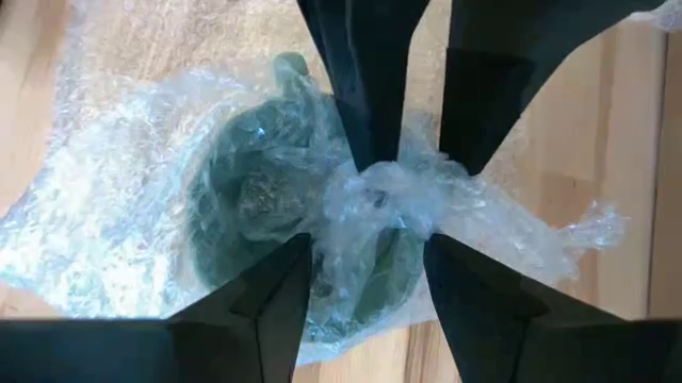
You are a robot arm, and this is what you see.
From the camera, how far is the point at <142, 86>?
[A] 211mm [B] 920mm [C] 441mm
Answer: A
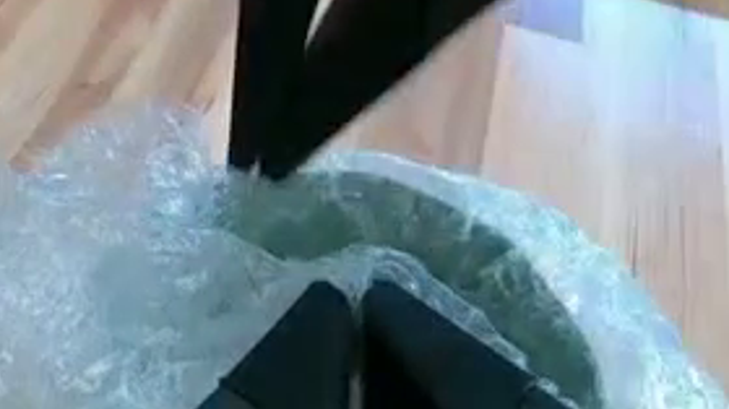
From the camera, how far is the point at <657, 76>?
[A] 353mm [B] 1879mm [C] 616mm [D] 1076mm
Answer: A
